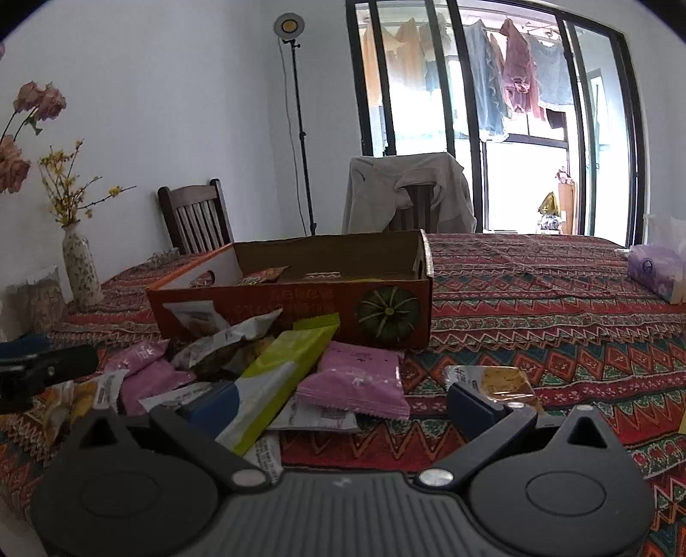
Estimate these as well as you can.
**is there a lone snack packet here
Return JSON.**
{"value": true}

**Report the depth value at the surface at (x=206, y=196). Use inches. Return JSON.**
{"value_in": 45.5}

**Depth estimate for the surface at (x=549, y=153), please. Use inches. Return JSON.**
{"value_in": 112.2}

